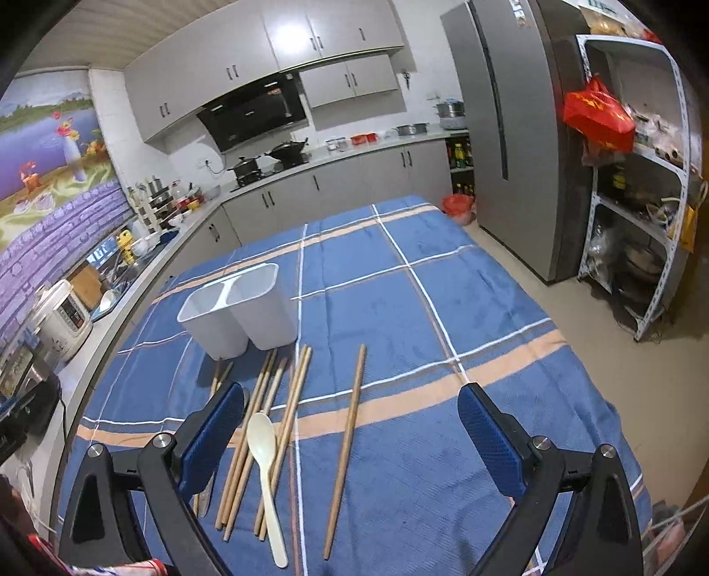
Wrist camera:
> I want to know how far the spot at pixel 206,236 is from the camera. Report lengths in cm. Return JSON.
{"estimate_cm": 164.4}
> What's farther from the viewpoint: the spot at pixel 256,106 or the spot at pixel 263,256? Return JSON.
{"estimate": "spot at pixel 256,106"}
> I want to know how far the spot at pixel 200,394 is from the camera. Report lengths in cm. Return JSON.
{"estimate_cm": 32.6}
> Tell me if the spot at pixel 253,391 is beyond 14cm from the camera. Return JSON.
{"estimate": true}
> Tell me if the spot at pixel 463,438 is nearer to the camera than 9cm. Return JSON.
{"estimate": false}
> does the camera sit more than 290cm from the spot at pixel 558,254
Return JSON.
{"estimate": false}
